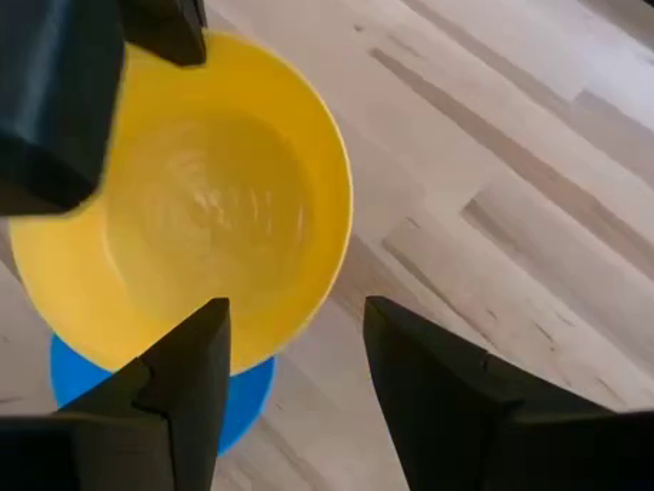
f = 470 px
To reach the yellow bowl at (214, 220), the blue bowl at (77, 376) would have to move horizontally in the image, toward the right.
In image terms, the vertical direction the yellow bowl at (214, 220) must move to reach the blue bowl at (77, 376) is down.
